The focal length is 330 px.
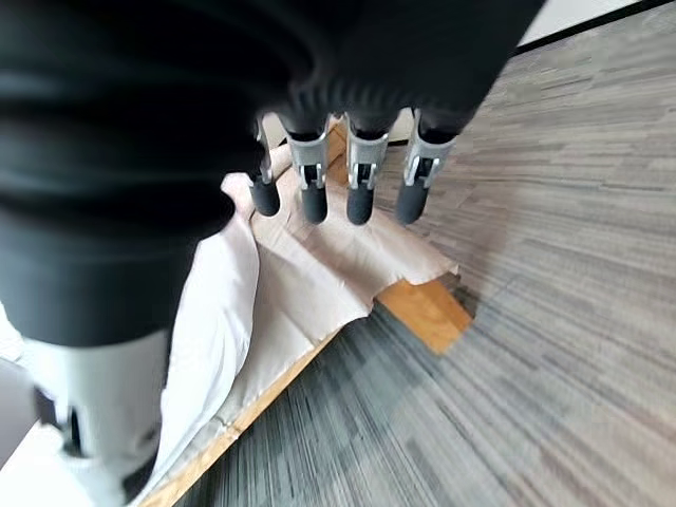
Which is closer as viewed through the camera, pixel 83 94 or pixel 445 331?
pixel 83 94

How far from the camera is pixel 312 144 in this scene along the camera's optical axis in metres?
0.12

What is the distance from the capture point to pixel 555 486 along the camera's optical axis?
0.47m

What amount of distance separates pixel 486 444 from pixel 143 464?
61.4 centimetres

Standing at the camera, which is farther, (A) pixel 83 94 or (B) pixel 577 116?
(B) pixel 577 116

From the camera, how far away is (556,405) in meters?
0.53

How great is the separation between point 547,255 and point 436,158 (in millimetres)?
719

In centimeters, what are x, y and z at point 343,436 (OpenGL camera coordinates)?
(5.0, -38.5, -77.8)

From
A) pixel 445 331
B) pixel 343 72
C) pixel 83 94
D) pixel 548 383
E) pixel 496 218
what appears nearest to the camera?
pixel 83 94

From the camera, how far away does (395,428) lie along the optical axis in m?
0.70

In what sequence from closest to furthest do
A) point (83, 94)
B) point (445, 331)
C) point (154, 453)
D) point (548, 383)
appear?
1. point (83, 94)
2. point (154, 453)
3. point (548, 383)
4. point (445, 331)

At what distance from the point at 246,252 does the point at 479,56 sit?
0.52 meters

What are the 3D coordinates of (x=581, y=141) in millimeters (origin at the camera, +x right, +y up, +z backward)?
(669, 336, -863)

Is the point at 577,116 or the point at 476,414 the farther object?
the point at 577,116

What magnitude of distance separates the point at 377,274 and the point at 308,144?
0.51m

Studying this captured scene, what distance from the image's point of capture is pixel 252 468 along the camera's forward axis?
36.76 inches

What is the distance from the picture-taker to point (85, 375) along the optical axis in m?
0.06

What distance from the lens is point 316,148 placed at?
0.419 feet

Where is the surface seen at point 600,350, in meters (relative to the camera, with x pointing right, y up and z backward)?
(0.441, -0.125, -0.531)

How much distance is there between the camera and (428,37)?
60 millimetres

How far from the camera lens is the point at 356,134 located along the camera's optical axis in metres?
0.13

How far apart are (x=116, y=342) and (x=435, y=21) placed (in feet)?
0.26

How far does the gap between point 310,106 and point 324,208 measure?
3.89 inches
